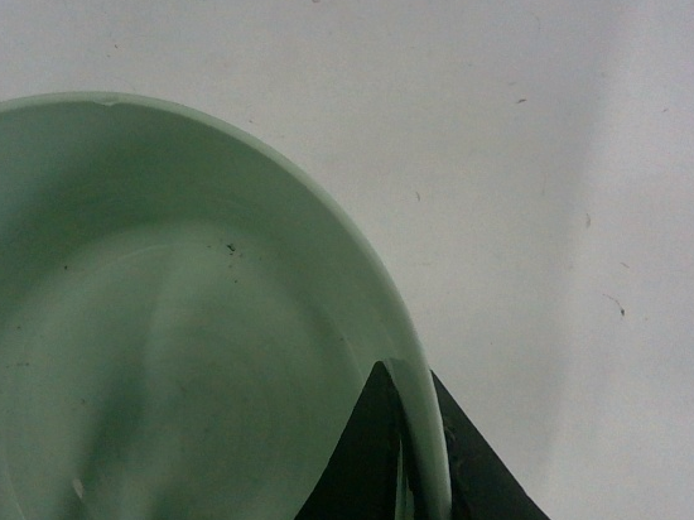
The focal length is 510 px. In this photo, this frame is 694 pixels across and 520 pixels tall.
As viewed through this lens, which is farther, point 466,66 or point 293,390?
point 466,66

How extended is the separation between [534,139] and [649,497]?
93mm

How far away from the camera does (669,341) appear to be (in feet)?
0.404

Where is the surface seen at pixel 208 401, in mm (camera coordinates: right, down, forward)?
(-31, 32, 113)

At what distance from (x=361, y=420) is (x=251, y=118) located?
0.280 feet

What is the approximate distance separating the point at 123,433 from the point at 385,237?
0.076 metres

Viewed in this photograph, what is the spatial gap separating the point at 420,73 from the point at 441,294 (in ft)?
0.197

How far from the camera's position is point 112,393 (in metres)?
0.115

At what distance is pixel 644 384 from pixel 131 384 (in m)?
0.122

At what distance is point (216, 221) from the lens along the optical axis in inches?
4.47

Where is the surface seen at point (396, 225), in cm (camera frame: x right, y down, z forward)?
(1.3, -0.9, 12.5)

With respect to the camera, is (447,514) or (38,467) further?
(38,467)

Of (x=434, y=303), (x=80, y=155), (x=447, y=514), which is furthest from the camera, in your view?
(x=434, y=303)

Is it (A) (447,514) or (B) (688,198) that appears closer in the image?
(A) (447,514)

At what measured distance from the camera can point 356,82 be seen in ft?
0.440

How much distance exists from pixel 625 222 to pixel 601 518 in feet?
0.239

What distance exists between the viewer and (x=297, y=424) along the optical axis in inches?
4.34

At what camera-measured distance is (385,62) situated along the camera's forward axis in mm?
135

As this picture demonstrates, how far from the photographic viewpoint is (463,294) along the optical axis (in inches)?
4.85

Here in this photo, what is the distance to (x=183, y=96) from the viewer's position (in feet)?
0.433

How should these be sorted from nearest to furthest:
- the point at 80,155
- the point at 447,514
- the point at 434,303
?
the point at 447,514
the point at 80,155
the point at 434,303

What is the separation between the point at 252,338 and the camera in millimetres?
113

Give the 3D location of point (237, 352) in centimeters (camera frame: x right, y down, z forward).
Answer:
(-2.4, 2.1, 11.3)
